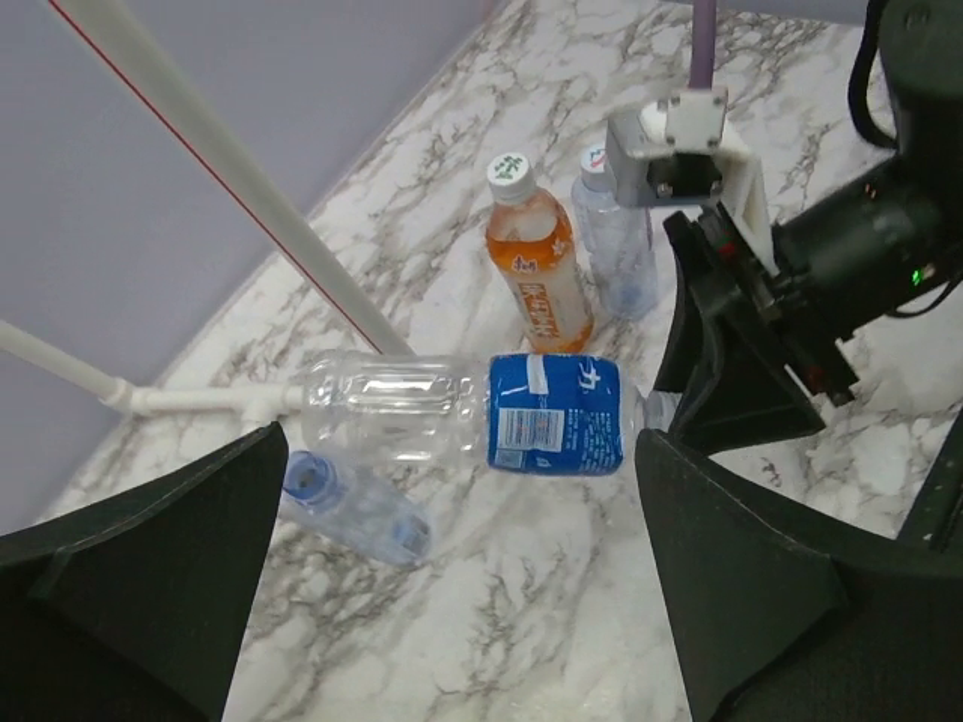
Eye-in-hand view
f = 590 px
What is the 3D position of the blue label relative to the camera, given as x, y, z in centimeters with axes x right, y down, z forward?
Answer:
(3.5, 2.3, 30.0)
